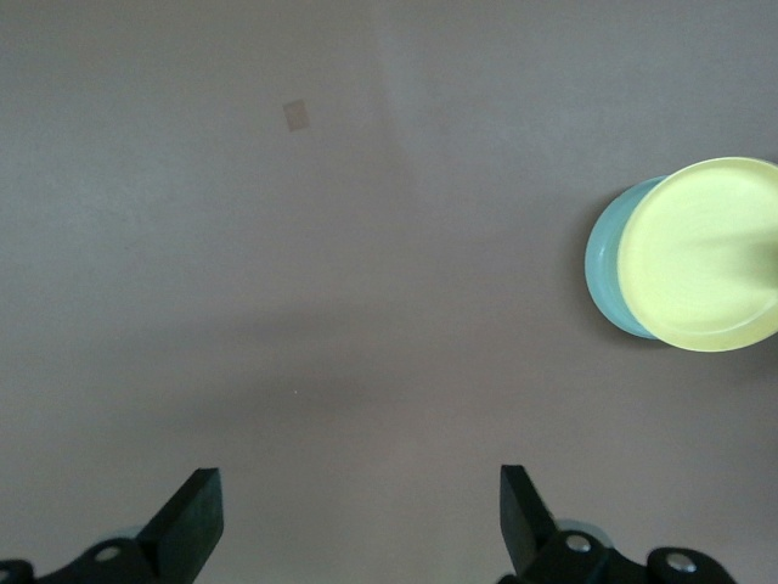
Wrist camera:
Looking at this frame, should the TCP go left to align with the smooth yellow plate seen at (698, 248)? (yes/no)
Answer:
No.
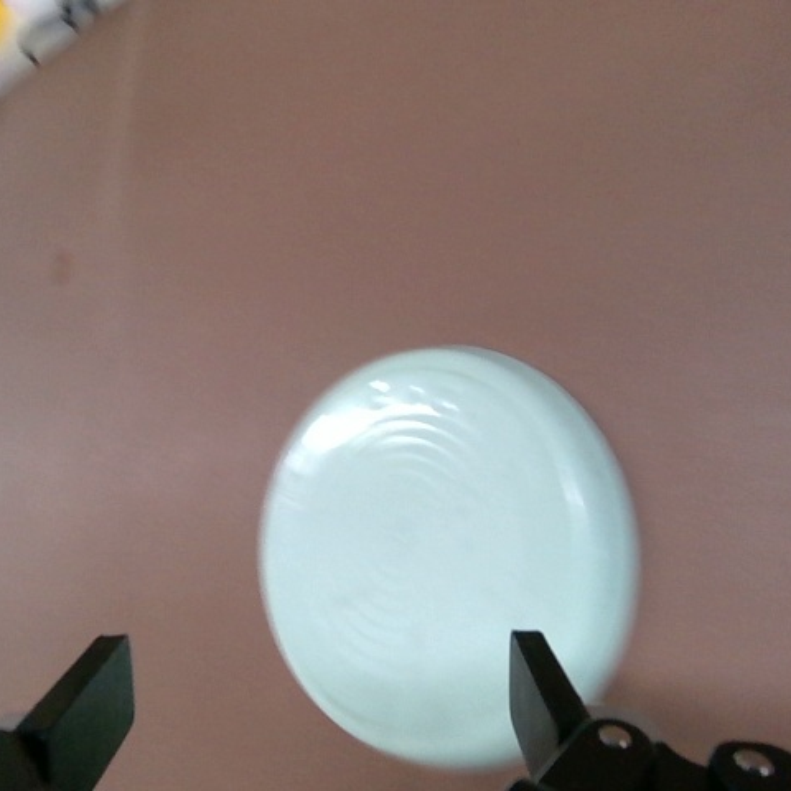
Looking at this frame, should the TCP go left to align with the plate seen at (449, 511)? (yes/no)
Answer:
No.
